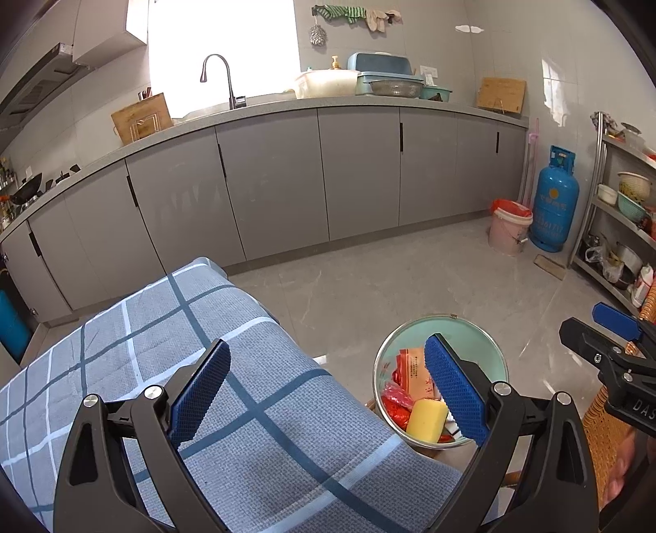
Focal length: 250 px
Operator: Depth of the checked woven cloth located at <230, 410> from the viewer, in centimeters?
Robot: ~20.4 centimeters
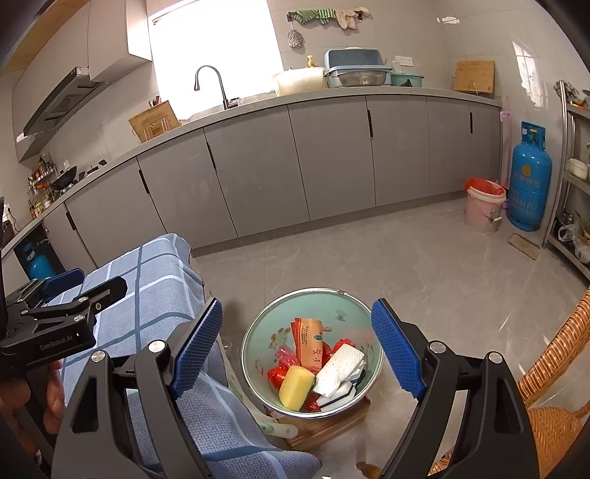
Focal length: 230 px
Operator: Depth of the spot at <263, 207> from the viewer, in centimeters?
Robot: ~122.0 centimeters
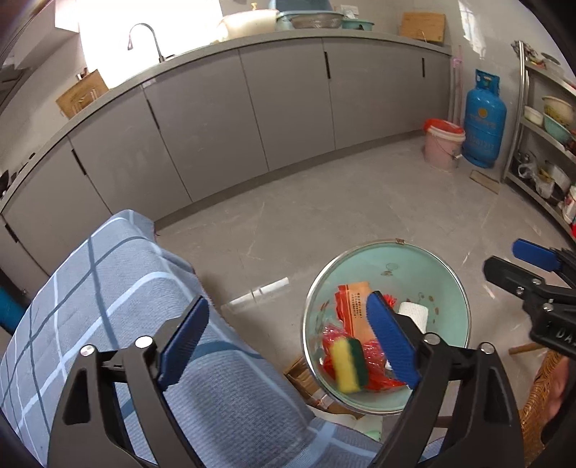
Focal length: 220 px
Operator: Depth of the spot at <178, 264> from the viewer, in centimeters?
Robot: ~27.6 centimeters
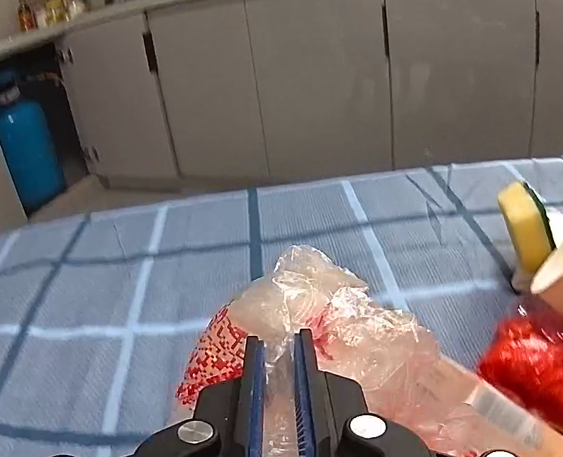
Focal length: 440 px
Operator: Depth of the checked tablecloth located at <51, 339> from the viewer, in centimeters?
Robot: ~32.4 centimeters
